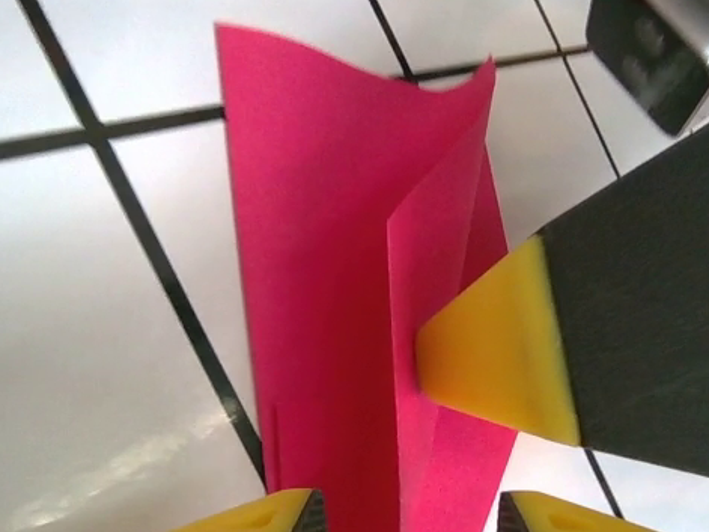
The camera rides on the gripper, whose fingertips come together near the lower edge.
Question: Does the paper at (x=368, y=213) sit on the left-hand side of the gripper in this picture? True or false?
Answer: True.

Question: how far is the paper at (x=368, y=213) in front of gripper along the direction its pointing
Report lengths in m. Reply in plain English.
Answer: The remaining forward travel before the fingers are even with the paper at (x=368, y=213) is 0.085 meters.

